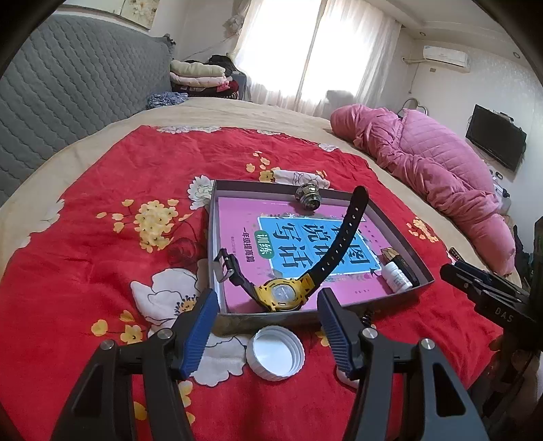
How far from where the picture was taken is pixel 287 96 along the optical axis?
2510 millimetres

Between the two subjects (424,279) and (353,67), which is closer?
(424,279)

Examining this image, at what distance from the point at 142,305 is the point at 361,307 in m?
0.212

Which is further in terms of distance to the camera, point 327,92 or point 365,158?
point 327,92

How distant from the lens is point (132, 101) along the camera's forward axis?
2.683 feet

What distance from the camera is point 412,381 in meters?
0.047

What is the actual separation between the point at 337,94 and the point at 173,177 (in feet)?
9.917

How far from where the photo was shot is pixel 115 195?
0.259 meters

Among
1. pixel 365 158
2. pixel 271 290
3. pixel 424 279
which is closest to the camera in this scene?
pixel 271 290

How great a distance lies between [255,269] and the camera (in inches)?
9.14

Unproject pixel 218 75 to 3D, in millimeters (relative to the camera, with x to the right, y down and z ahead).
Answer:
(-462, -1299, 1496)

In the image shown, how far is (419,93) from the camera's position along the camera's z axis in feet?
7.152

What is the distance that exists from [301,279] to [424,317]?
21.3 cm

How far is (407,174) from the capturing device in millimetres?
752

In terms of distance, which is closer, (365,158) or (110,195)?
(110,195)

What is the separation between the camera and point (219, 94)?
1.608 meters

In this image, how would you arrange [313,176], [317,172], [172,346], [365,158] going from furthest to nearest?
[365,158]
[317,172]
[313,176]
[172,346]

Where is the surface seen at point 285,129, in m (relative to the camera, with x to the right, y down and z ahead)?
(0.066, -0.430, 0.924)

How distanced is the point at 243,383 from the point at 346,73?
3426 mm

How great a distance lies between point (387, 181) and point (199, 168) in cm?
67.1

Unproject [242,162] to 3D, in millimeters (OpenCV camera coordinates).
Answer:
(-62, -126, 440)

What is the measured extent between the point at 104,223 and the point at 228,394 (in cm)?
24.6

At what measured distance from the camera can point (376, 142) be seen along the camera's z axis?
0.882m
